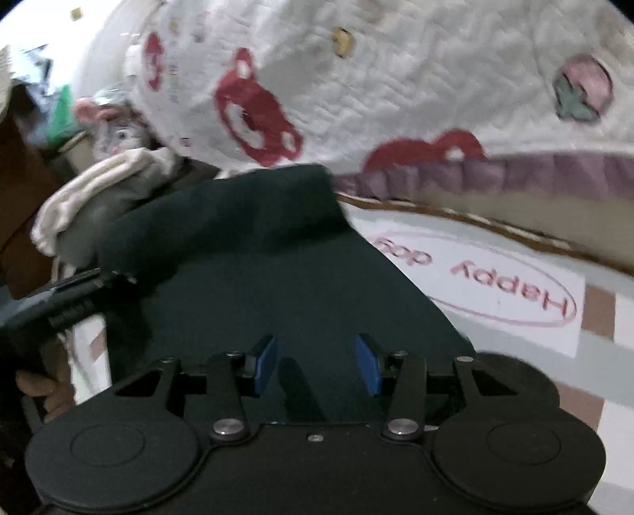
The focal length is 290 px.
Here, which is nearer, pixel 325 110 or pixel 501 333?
pixel 501 333

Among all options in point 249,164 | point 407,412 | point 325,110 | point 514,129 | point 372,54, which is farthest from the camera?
point 249,164

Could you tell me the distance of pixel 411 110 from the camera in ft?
0.96

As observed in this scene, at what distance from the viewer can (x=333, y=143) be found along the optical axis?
417mm

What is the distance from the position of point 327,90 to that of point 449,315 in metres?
0.33

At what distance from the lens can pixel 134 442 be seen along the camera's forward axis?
0.144ft

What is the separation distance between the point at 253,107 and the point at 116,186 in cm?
28.1

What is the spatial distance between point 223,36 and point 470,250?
530 mm

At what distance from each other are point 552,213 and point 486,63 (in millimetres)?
180

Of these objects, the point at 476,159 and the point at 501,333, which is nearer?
the point at 501,333

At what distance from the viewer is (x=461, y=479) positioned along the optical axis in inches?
1.45

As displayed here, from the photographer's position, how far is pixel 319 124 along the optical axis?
0.41 meters

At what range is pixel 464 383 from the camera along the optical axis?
6.9cm

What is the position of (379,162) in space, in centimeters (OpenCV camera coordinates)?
(8.9, -15.4, 38.4)

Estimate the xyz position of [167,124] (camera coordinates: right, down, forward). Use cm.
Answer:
(-44.0, -44.1, 71.3)

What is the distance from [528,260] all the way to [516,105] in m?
0.17

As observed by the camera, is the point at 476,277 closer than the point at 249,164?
Yes

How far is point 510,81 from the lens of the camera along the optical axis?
0.19 m

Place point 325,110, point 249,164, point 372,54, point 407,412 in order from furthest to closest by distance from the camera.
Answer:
point 249,164 → point 325,110 → point 372,54 → point 407,412

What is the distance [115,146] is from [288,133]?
615mm

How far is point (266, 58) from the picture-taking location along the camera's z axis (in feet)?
1.18

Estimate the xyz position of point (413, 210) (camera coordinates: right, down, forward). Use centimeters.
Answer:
(13.7, -8.7, 38.9)

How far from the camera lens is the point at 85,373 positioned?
1.200ft
